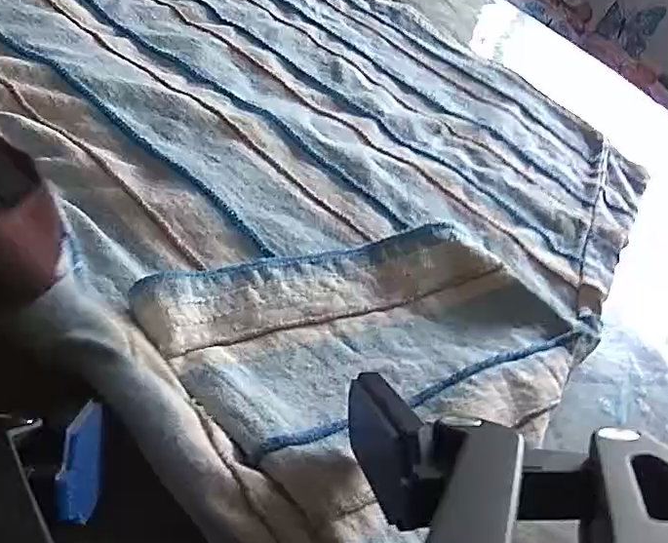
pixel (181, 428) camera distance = 15 cm.
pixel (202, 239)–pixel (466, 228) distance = 12 cm.
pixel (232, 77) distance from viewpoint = 31 cm.
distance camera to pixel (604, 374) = 27 cm.
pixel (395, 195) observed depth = 29 cm.
